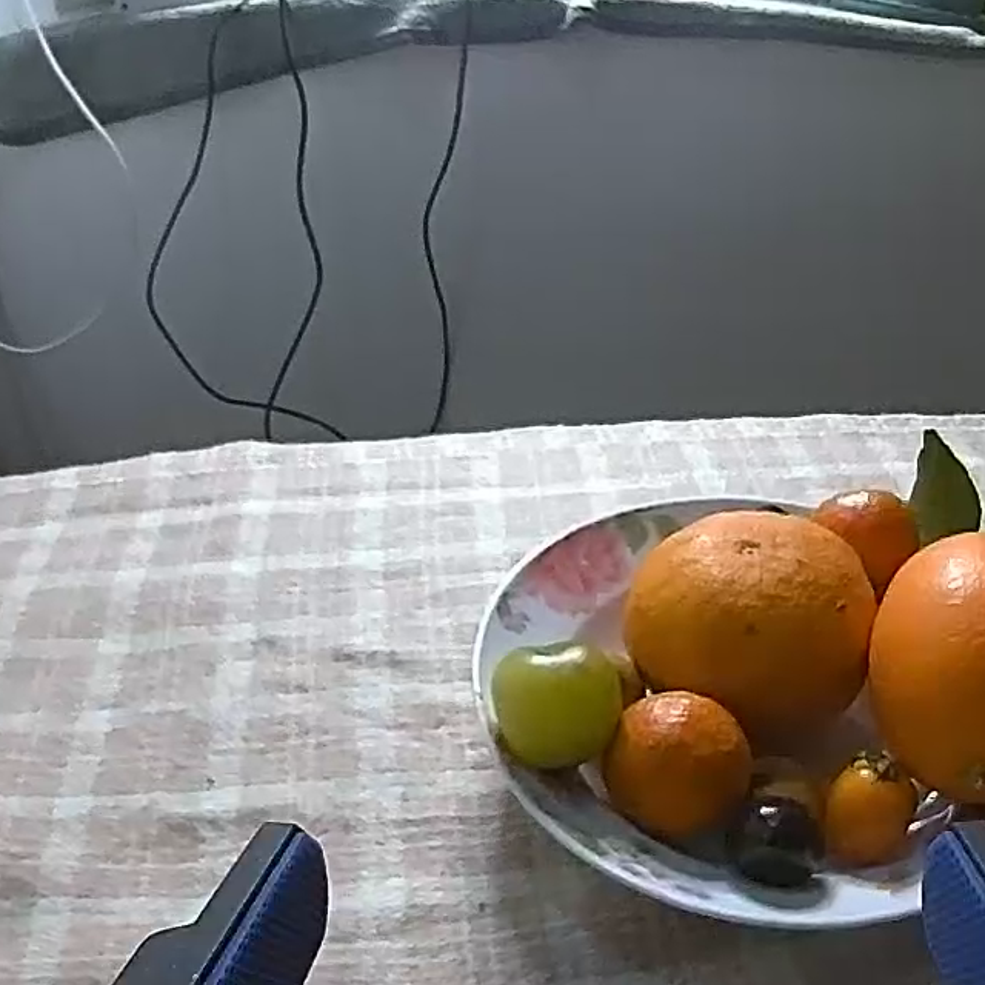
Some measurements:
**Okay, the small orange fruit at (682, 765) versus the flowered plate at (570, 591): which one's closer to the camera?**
the small orange fruit

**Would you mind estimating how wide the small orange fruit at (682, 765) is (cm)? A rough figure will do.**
~4 centimetres

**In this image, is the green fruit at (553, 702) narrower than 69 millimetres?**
yes

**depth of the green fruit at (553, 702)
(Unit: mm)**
~232 millimetres

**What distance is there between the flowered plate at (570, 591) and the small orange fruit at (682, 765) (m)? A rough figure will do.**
~0.09 metres

